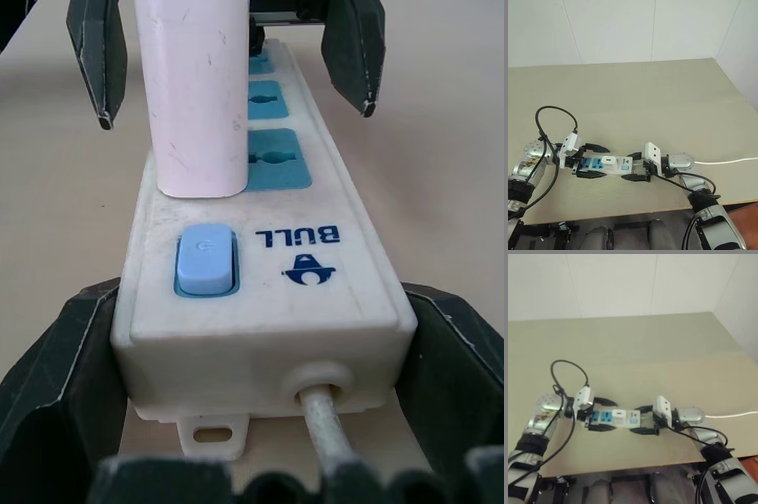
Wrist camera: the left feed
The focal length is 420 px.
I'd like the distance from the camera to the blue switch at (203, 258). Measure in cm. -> ~8.0 centimeters
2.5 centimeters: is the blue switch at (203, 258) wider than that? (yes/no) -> no
